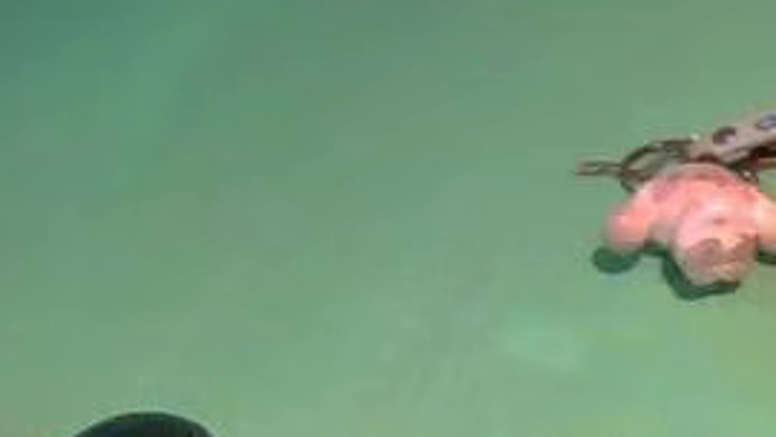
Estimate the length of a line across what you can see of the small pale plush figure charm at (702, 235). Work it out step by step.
Actual size ≈ 3.3 cm
Opposite edges: (685, 277), (730, 172)
Size in pixels = √((730 − 685)² + (277 − 172)²) = 114 px
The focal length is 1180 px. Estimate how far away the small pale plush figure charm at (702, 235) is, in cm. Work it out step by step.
Depth = focal length × actual size / size in pixels = 1180 × 3.3 / 114 = 34.2 cm
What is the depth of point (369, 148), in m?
0.372
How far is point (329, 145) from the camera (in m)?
0.375
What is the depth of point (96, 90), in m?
0.405
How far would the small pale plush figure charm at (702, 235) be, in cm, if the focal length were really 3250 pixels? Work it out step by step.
Depth = focal length × actual size / size in pixels = 3250 × 3.3 / 114 = 94.1 cm
